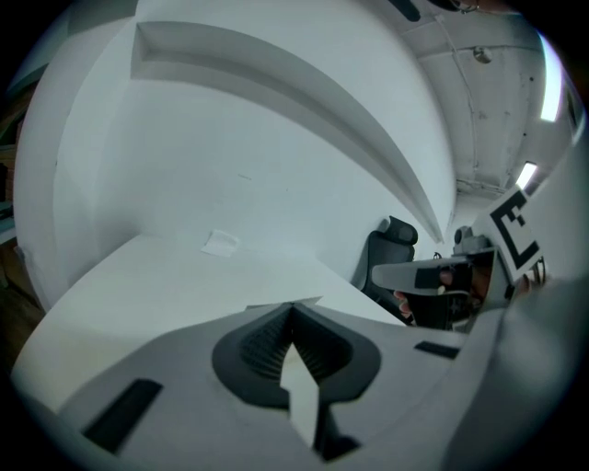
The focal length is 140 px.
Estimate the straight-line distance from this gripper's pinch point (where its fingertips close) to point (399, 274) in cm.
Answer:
9.8

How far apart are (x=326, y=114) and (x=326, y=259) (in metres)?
0.77

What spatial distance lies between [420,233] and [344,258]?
1601mm

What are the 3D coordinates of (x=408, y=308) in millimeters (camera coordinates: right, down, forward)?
(137, 89, 129)

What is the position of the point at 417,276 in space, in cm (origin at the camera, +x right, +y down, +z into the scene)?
(11.4, 3.9, 10.2)

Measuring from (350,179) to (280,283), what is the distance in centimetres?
64.0

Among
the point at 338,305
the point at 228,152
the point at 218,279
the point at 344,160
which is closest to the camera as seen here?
the point at 218,279

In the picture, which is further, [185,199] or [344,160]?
[344,160]

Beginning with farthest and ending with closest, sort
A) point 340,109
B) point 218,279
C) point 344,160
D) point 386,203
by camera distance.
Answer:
point 386,203 → point 344,160 → point 340,109 → point 218,279

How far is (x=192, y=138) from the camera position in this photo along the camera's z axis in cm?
35.0

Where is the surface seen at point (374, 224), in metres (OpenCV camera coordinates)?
(0.569, -0.080, 0.919)

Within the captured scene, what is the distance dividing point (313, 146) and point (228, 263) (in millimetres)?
583

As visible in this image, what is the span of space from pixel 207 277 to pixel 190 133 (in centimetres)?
47.3

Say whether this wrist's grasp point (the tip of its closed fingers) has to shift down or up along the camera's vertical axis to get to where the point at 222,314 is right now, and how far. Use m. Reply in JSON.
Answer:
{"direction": "down", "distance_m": 0.104}

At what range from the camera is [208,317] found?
0.21 meters

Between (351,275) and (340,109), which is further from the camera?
(351,275)

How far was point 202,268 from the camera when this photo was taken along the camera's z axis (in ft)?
1.14

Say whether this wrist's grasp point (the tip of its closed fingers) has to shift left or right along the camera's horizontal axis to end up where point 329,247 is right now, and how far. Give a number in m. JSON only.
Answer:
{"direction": "right", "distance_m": 0.191}

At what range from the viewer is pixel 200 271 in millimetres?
327

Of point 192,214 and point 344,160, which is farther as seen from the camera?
point 344,160

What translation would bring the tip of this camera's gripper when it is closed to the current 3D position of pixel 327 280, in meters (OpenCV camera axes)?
(0.119, 0.124, 0.414)

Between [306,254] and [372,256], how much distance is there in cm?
53.8

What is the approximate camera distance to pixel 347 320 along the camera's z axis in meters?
0.07

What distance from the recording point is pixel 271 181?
1.716ft

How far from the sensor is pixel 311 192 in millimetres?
615

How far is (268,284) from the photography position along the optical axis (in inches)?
15.18

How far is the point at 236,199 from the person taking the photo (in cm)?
48.4
